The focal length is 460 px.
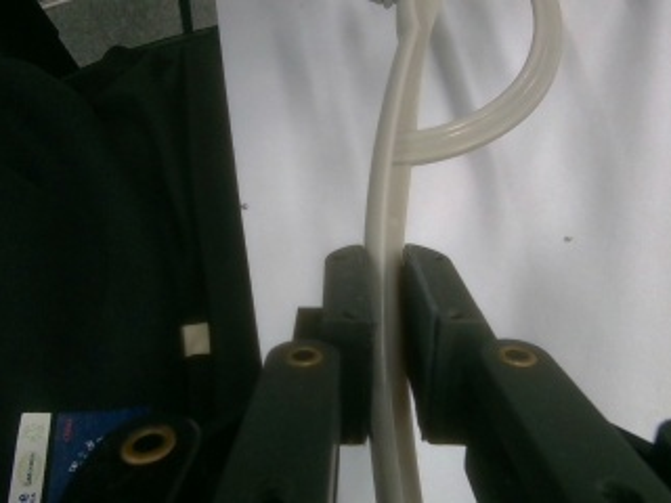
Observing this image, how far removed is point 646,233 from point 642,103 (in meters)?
0.061

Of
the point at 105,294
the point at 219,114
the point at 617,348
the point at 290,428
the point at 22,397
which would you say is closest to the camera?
the point at 290,428

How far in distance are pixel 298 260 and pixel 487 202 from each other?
0.280 ft

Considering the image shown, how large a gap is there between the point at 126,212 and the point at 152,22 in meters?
1.179

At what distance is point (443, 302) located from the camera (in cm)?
7.8

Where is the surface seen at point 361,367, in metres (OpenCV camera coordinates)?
(0.004, 0.019, 0.074)

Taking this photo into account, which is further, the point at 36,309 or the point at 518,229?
the point at 36,309

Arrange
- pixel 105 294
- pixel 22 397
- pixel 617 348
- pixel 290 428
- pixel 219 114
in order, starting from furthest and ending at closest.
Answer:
pixel 219 114 > pixel 105 294 > pixel 22 397 > pixel 617 348 > pixel 290 428

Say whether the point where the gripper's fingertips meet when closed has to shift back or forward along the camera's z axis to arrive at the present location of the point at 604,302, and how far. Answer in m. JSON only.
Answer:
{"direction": "forward", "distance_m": 0.063}

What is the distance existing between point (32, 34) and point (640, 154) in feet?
1.637

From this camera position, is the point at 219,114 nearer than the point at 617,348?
No

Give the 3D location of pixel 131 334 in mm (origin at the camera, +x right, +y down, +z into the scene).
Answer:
(-111, 45, 248)

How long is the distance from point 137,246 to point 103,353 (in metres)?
0.063

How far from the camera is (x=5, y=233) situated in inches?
9.19

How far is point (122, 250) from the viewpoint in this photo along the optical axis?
26.3 centimetres

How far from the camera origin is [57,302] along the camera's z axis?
0.237m

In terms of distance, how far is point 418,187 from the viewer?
0.663 ft

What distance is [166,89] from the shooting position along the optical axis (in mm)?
309

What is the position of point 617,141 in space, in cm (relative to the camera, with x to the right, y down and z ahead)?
(12.1, -4.7, 19.4)

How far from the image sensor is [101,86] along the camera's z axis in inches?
12.47

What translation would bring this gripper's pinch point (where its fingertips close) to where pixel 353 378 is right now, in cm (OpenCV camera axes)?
(-0.7, 1.4, -3.9)

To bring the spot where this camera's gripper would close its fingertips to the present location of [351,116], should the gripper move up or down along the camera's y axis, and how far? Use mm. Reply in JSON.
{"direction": "up", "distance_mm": 71}

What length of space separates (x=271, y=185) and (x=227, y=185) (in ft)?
0.251

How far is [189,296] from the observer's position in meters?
0.274

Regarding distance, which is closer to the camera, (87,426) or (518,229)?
(518,229)

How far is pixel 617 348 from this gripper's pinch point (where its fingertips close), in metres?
0.116

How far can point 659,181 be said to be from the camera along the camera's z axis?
18.6 centimetres
